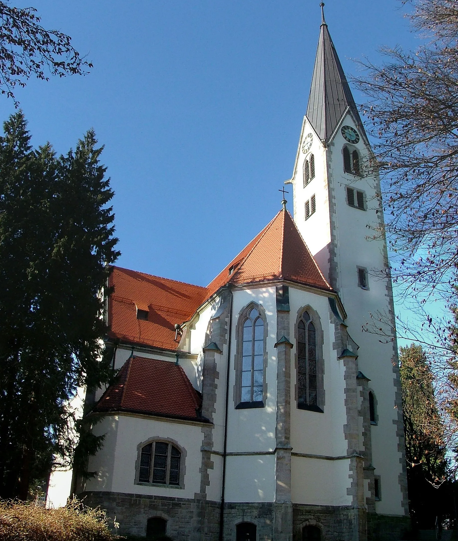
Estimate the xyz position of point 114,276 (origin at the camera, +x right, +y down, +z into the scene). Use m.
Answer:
(-5.38, 0.29, 26.41)

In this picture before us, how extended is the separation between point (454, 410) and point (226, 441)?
8.70 meters

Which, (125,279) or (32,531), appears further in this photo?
(125,279)

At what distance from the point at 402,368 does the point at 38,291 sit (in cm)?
2050

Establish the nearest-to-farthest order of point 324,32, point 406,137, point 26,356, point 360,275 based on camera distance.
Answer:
point 406,137 → point 26,356 → point 360,275 → point 324,32

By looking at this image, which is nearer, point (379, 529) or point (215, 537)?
point (215, 537)

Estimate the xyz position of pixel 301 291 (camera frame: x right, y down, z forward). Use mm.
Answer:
(2763, 824, 21443)

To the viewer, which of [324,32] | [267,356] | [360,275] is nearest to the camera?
[267,356]

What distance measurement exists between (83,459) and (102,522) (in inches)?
231

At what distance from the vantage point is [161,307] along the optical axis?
84.6 feet

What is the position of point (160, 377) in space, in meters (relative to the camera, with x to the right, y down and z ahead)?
(-2.53, 3.96, 20.58)

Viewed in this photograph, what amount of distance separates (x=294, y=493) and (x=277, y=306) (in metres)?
6.42

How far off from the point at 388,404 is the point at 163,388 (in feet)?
33.2

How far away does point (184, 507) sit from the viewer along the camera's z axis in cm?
1788

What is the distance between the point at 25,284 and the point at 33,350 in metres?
2.16

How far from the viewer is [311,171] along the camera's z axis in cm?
2997

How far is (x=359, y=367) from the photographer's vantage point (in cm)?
2408

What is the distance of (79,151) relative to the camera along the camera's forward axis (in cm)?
2148

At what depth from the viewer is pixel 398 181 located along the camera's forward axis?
9868mm

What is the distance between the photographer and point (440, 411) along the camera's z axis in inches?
509

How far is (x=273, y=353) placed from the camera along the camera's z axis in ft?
65.4

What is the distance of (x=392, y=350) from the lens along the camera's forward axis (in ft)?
83.3

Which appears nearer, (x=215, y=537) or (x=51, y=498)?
(x=215, y=537)
